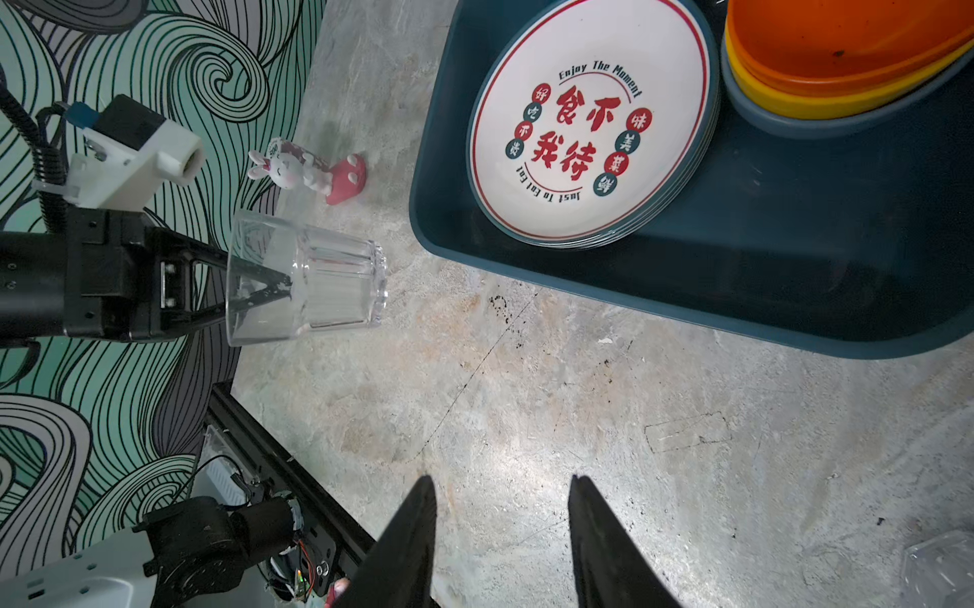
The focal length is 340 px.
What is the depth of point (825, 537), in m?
0.206
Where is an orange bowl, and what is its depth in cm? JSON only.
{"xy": [816, 47], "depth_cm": 19.8}
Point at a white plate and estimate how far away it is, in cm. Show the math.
Pixel: (606, 66)
Endpoints: (471, 121), (701, 121)
Size in the image = 701 − 471 = 230 px
True size ≈ 19.0 cm
Distance = focal length × true size / size in the image = 340 × 19.0 / 230 = 28.1 cm
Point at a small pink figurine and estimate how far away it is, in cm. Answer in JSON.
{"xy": [289, 163], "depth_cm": 42.9}
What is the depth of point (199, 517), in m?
0.363
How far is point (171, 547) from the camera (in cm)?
33.1
